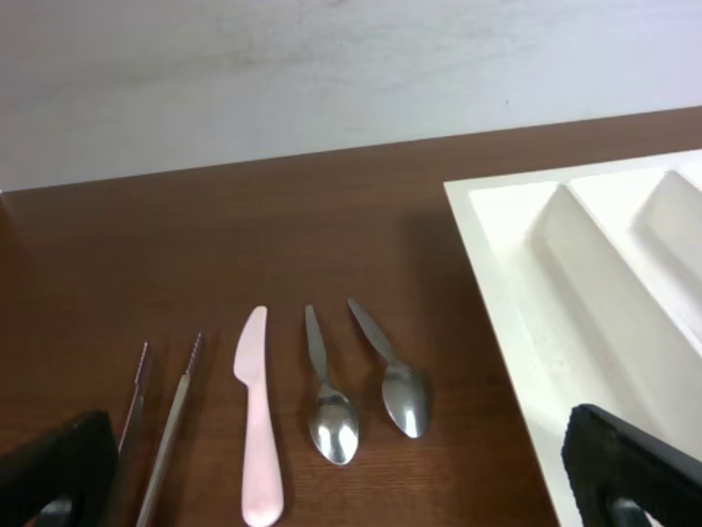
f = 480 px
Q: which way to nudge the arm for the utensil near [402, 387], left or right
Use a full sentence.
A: With respect to the fingers, the utensil near [402, 387] is located on the right.
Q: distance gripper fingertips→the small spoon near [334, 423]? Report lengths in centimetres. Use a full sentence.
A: The small spoon near [334, 423] sits 18.3 cm from the gripper's fingertips.
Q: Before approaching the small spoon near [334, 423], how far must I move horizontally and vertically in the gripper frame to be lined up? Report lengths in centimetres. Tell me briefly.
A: You'd move 0.5 cm to the left and 12.7 cm down.
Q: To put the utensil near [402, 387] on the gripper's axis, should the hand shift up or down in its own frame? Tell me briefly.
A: Shift down.
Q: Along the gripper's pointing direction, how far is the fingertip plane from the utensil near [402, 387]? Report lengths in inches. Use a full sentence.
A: Only counting the approach direction, the utensil near [402, 387] is forward of the fingertip plane by 5.9 in.
